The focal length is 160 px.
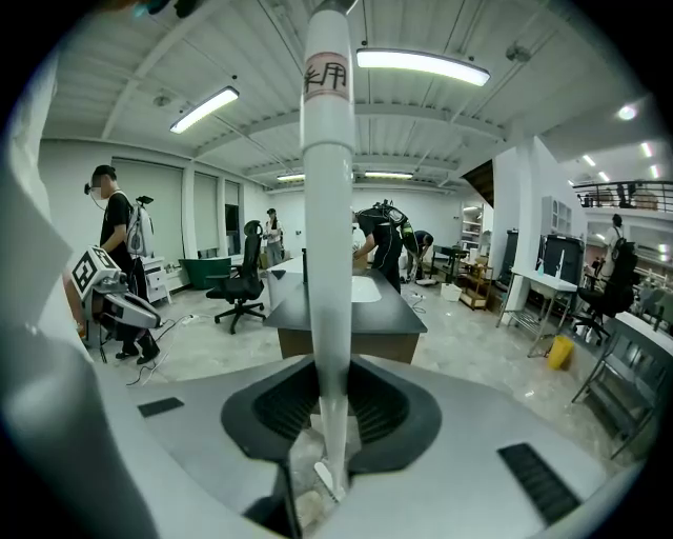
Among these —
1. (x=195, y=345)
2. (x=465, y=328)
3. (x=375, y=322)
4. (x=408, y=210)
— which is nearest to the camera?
(x=375, y=322)

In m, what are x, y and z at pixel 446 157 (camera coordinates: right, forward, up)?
(2.414, 2.614, 2.619)

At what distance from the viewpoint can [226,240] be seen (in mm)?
3571

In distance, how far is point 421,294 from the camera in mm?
2647

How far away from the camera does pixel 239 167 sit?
324.3cm

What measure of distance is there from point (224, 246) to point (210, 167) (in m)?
1.939

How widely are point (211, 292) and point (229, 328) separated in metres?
0.463

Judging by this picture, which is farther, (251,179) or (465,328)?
(251,179)

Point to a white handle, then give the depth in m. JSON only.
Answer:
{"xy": [327, 212], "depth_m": 0.061}

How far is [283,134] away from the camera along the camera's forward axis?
2232mm

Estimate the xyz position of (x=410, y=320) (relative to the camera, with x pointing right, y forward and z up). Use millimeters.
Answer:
(235, 471, -141)

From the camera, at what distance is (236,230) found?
155.45 inches

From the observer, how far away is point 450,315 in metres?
1.896

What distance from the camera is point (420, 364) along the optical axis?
3.770 feet

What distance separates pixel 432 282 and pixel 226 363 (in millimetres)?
3662

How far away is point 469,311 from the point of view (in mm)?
1940

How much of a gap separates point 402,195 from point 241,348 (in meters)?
5.236

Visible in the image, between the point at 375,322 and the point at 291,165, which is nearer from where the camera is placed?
the point at 375,322
